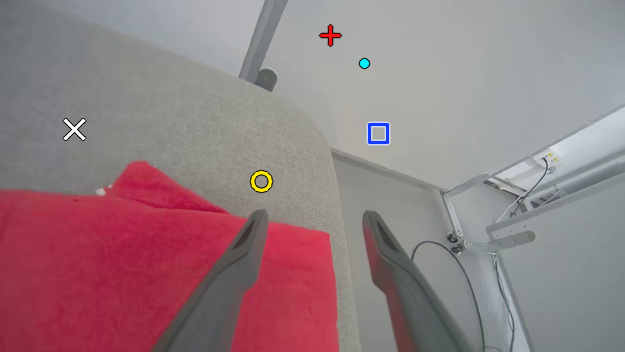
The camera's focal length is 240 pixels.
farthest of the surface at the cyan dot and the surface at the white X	The surface at the cyan dot
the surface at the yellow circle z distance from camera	270 mm
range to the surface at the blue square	757 mm
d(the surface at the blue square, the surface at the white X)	701 mm
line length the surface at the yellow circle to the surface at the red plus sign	401 mm
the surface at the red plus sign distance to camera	513 mm
